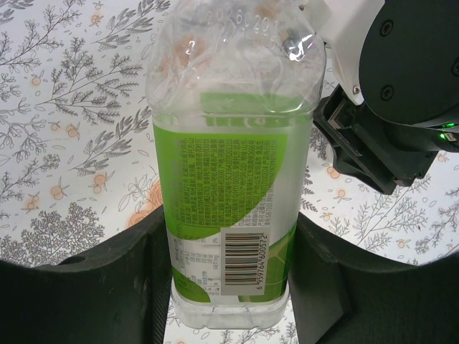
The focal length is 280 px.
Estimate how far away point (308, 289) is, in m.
0.090
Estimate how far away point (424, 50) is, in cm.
10.3
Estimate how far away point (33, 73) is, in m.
0.308
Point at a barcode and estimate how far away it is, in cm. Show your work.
Pixel: (244, 254)
Edges: (223, 261), (266, 261)
Span in the image = 266 - 223 = 43 px
Physical span ~ 1.6 cm
Depth = focal length * physical span / span in the image = 280 * 1.6 / 43 = 10.4 cm
